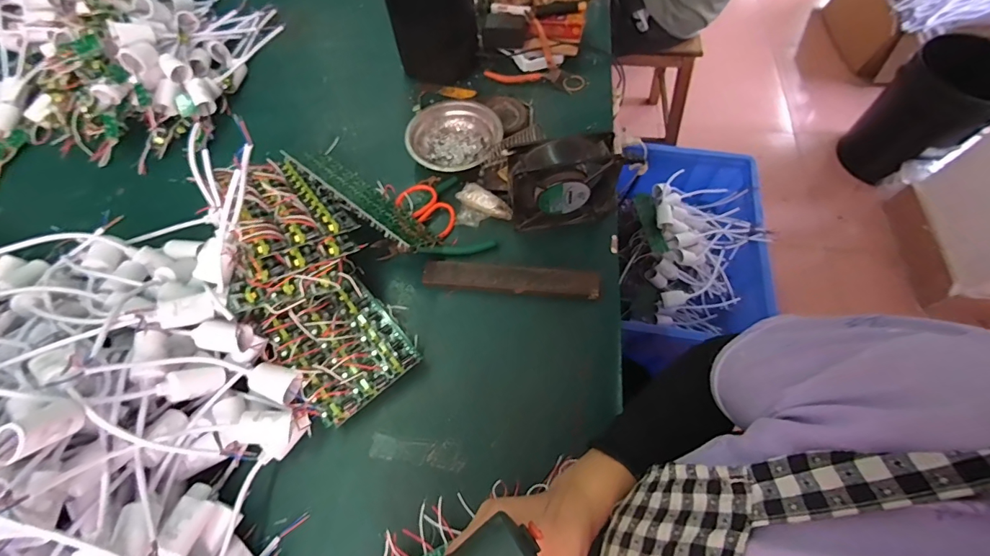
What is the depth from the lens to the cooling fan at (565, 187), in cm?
50.4
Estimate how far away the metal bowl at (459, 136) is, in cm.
59.0
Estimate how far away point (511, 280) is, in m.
0.497
